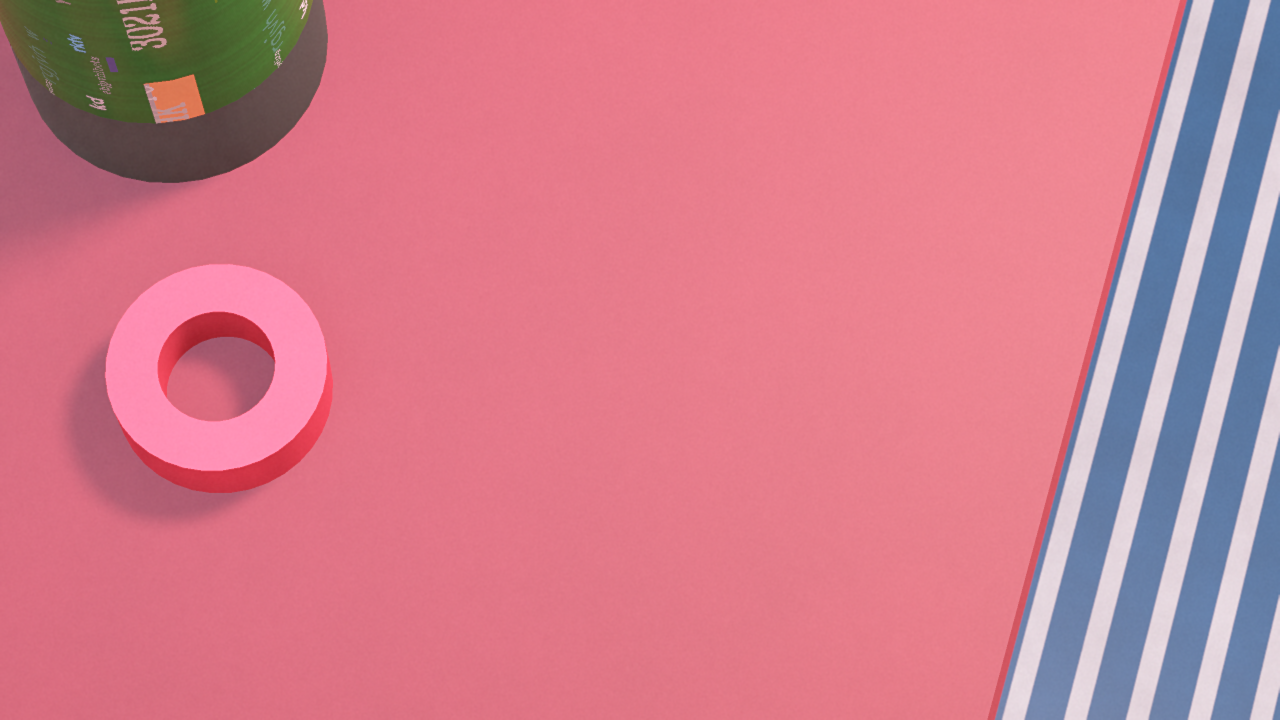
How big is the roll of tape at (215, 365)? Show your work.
Actual size ≈ 6.3 cm
Edge pixels: (181, 271), (259, 485)
Size in the image = sqrt((259 - 181)^2 + (485 - 271)^2) = 228 px
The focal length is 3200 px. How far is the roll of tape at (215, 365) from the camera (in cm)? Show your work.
Distance = focal length * actual size / size in the image = 3200 * 6.3 / 228 = 88.4 cm
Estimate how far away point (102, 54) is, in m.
0.832
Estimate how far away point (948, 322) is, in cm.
89.4
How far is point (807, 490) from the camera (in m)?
0.876
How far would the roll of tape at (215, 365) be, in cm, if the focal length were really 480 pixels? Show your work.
Distance = focal length * actual size / size in the image = 480 * 6.3 / 228 = 13.3 cm
